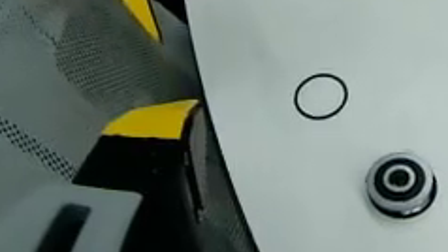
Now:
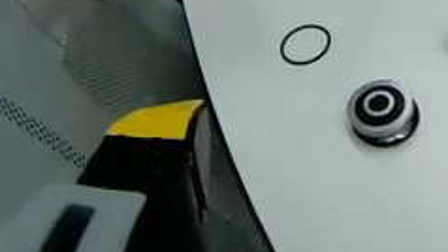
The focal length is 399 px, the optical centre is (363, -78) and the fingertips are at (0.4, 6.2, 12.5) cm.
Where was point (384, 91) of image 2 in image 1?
[405, 165]
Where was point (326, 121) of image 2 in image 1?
[341, 184]
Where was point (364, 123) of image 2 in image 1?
[382, 196]
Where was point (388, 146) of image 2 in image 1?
[405, 218]
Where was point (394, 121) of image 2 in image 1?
[413, 197]
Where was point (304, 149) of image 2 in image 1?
[318, 212]
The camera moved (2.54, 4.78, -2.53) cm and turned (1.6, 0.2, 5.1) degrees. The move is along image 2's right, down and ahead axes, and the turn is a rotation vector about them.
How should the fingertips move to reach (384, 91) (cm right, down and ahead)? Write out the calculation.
Match in image 1: (405, 165)
Lens distortion: too large to triangulate
Estimated depth ~ 23.5 cm
Right of the camera ~ 1.4 cm
Down from the camera ~ 10.6 cm
Offset = (right, down, depth) - fingertips = (1.4, 10.6, 23.5) - (0.4, 6.2, 12.5) = (1.0, 4.4, 11.0) cm
Would closing now pinch that exact spot? no
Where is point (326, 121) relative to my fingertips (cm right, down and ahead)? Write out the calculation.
Match in image 1: (341, 184)
Lens distortion: too large to triangulate
Estimated depth ~ 24.3 cm
Right of the camera ~ -2.5 cm
Down from the camera ~ 13.4 cm
Offset = (right, down, depth) - fingertips = (-2.5, 13.4, 24.3) - (0.4, 6.2, 12.5) = (-2.9, 7.2, 11.8) cm
Would closing now pinch that exact spot? no
